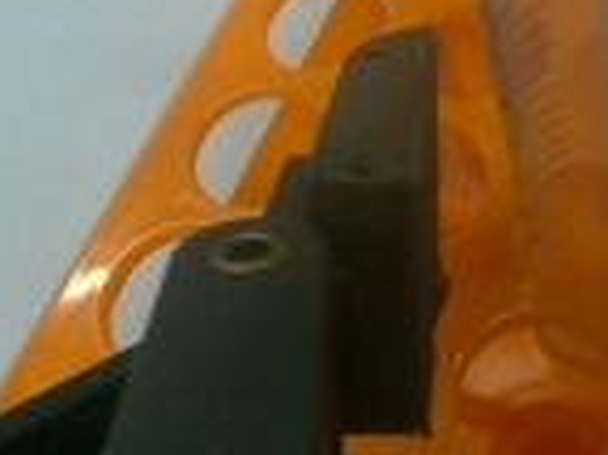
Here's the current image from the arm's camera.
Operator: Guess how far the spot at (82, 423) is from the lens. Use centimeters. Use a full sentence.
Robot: The spot at (82, 423) is at a depth of 7.5cm.
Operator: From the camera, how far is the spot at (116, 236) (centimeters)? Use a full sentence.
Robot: The camera sees the spot at (116, 236) at a depth of 12.5cm.
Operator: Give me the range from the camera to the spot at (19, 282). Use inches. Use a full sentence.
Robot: The range from the camera to the spot at (19, 282) is 7.4in.
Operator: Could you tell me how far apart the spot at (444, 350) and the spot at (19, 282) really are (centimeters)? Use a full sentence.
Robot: The distance of the spot at (444, 350) from the spot at (19, 282) is about 10.8cm.
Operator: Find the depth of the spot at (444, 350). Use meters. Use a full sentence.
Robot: The spot at (444, 350) has a depth from the camera of 0.105m.
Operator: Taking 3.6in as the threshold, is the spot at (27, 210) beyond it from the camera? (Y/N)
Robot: Y
